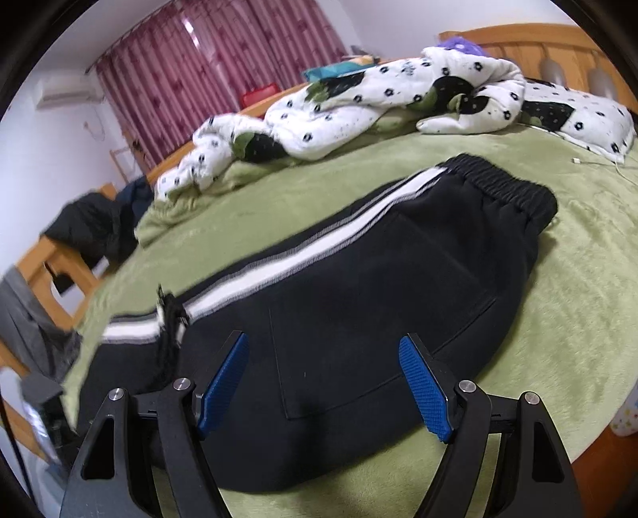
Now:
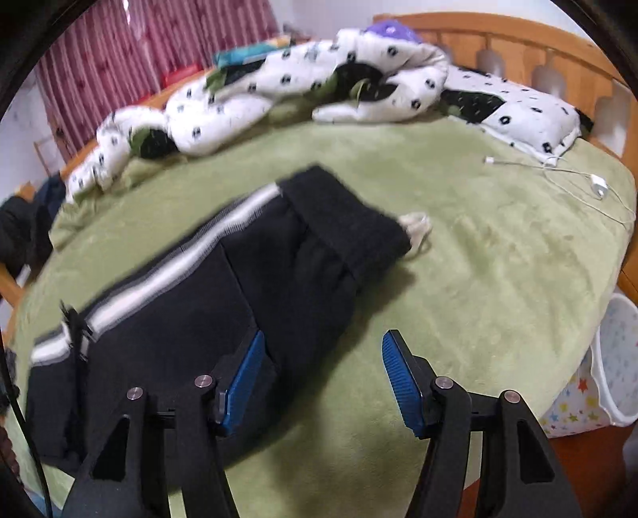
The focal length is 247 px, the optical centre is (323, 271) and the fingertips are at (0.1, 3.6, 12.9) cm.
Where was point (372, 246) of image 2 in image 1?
[540, 203]
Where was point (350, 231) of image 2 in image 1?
[522, 192]
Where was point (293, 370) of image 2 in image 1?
[509, 296]
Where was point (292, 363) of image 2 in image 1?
[505, 293]
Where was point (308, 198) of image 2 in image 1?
[476, 171]
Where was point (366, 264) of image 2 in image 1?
[540, 215]
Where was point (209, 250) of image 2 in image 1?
[379, 216]
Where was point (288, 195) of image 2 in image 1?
[457, 170]
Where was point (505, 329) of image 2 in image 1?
[621, 277]
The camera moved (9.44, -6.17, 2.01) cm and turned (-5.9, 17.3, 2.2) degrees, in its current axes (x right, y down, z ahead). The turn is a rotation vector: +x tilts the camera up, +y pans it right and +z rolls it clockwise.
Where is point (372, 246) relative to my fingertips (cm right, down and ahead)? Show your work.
Match in image 1: (540, 203)
Lens distortion: too large to triangulate
Depth by eye ≈ 15.7 cm
Right of the camera = (x - centre x) × depth / focal length = (372 - 323) × 15.7 / 247 = 3.1 cm
Down from the camera = (y - centre y) × depth / focal length = (246 - 271) × 15.7 / 247 = -1.6 cm
From the fingertips = (right, down, depth) - fingertips = (3.1, -1.6, 15.7) - (0.1, 3.6, 12.9) = (3.0, -5.2, 2.8) cm
Would closing now pinch that exact spot? no
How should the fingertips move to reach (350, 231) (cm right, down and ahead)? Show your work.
Match in image 1: (522, 192)
Lens distortion: too large to triangulate
Depth by eye ≈ 16.7 cm
Right of the camera = (x - centre x) × depth / focal length = (350 - 323) × 16.7 / 247 = 1.8 cm
Down from the camera = (y - centre y) × depth / focal length = (231 - 271) × 16.7 / 247 = -2.7 cm
From the fingertips = (right, down, depth) - fingertips = (1.8, -2.7, 16.7) - (0.1, 3.6, 12.9) = (1.7, -6.3, 3.8) cm
Would closing now pinch that exact spot? no
